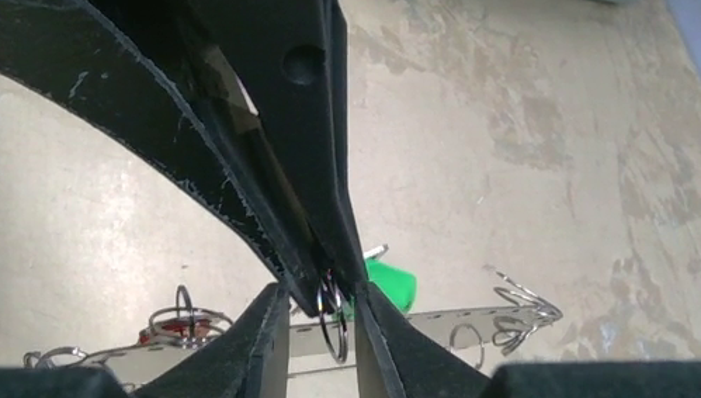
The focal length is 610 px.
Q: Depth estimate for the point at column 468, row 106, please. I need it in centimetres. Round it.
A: That's 51 centimetres.
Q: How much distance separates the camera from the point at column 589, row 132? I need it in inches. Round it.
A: I'd estimate 22 inches.
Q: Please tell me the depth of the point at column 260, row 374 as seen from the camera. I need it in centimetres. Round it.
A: Somewhere near 8 centimetres.
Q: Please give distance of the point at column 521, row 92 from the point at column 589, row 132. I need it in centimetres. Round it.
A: That's roughly 7 centimetres.
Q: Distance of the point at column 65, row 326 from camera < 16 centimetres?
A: Nope.
